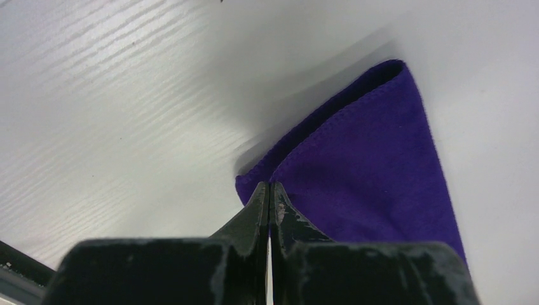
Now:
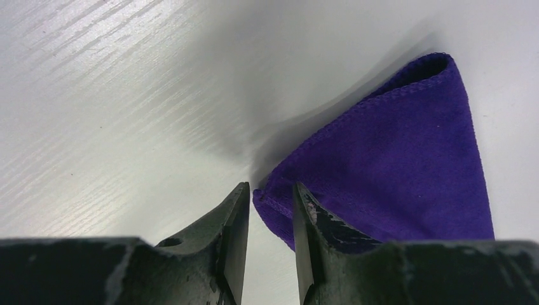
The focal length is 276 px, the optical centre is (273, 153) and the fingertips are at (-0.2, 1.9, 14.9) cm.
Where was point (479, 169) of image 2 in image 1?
[439, 169]
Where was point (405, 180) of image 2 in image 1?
[373, 176]
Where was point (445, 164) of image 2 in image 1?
[408, 162]
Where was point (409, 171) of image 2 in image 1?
[375, 168]
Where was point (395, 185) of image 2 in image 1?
[364, 180]
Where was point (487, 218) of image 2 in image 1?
[450, 217]
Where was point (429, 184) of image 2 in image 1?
[394, 180]
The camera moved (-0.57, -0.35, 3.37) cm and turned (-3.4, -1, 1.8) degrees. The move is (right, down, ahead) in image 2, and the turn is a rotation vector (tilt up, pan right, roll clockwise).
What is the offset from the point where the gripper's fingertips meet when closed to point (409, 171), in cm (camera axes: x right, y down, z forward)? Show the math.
In image 1: (375, 168)
Lens distortion: small
Without the rotation = (375, 168) rotated by (3.4, 1, -1.8) degrees = (381, 148)
Disparity in x = 381 - 409 = -28 px
Pixels from centre = 381 - 273 = 108 px
Depth = (focal length * move right - pixels from centre * move ahead) / disparity = (276 * (-0.57) - 108 * 3.37) / (-28) = (-157.32 - 363.96) / (-28) = -521.28 / (-28) = 18.6 cm
Right of the camera = (x - centre x) * depth / focal length = (409 - 273) * 18.6 / 276 = 9.2 cm
Down from the camera = (y - centre y) * depth / focal length = (171 - 153) * 18.6 / 276 = 1.2 cm
Offset = (right, down, depth) - fingertips = (9.2, 1.2, 18.6) - (-0.2, 1.9, 14.9) = (9.4, -0.7, 3.7) cm
Between the fingers? no
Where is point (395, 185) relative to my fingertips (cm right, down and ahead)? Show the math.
In image 1: (364, 180)
Lens distortion: small
Without the rotation = (364, 180) rotated by (3.4, 1, -1.8) degrees = (370, 161)
Disparity in x = 370 - 395 = -25 px
Pixels from centre = 370 - 273 = 97 px
Depth = (focal length * move right - pixels from centre * move ahead) / disparity = (276 * (-0.57) - 97 * 3.37) / (-25) = (-157.32 - 326.89) / (-25) = -484.21 / (-25) = 19.4 cm
Right of the camera = (x - centre x) * depth / focal length = (395 - 273) * 19.4 / 276 = 8.6 cm
Down from the camera = (y - centre y) * depth / focal length = (185 - 153) * 19.4 / 276 = 2.2 cm
Offset = (right, down, depth) - fingertips = (8.6, 2.2, 19.4) - (-0.2, 1.9, 14.9) = (8.8, 0.3, 4.5) cm
Between the fingers? no
